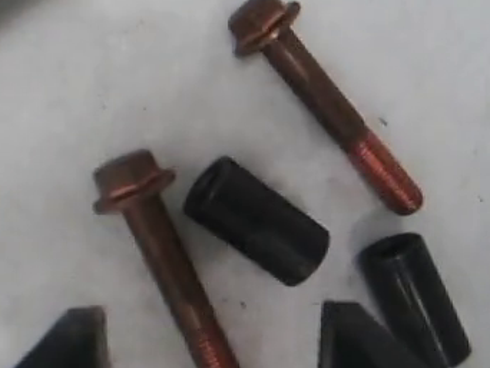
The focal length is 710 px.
Operator: How wide is the loose black sleeve @ 258,222, for grasping purposes?
Robot: Around 1.7 cm.
Operator: What is the depth value of the loose black sleeve @ 258,222?
Robot: Around 17.0 cm.
Operator: What distance is there between the copper-coloured flanged bolt @ 174,284 and the loose black sleeve @ 258,222?
Robot: Around 2.5 cm.
Operator: What's the overall length of the loose black sleeve @ 258,222?
Robot: Around 3.7 cm.
